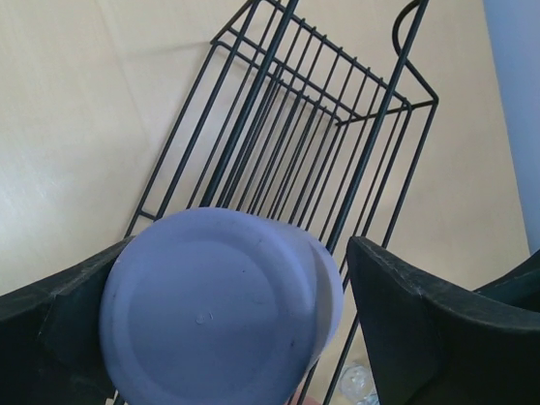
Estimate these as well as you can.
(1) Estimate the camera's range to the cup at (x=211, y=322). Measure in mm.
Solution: 119mm
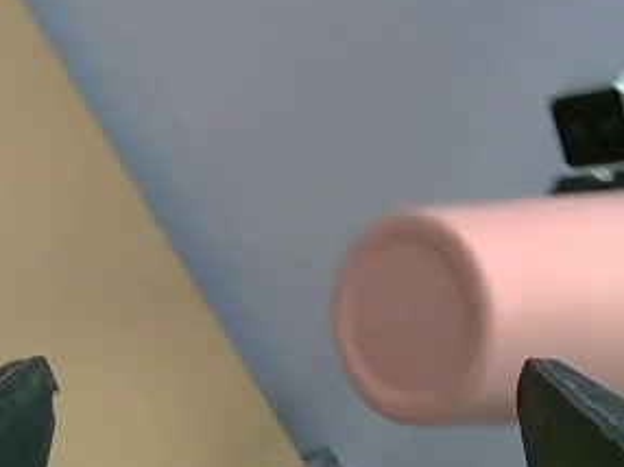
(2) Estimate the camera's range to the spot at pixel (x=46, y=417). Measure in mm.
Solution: 148mm
